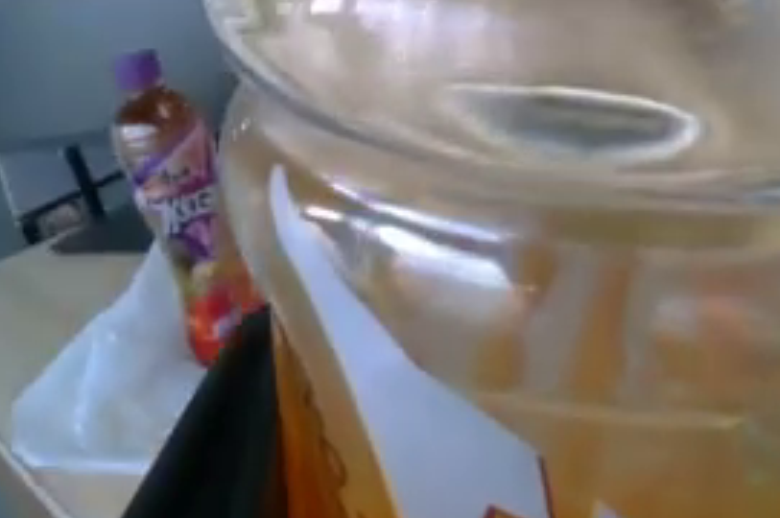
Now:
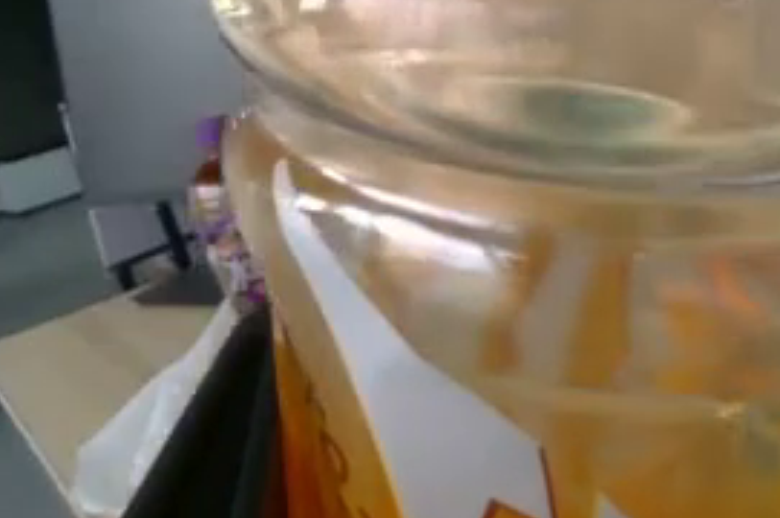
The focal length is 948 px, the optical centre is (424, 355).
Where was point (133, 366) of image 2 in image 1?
[62, 317]
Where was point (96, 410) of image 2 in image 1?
[26, 363]
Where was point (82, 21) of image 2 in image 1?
out of view
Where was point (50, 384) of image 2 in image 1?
out of view
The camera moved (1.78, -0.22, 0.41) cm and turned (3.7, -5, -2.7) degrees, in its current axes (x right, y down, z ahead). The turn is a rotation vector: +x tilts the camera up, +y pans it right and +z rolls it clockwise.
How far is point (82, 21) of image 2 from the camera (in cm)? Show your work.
In image 1: out of view, so can't triangulate
Estimated depth ~ 122.8 cm
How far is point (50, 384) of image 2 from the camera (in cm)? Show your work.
In image 1: out of view, so can't triangulate
Estimated depth ~ 100.4 cm
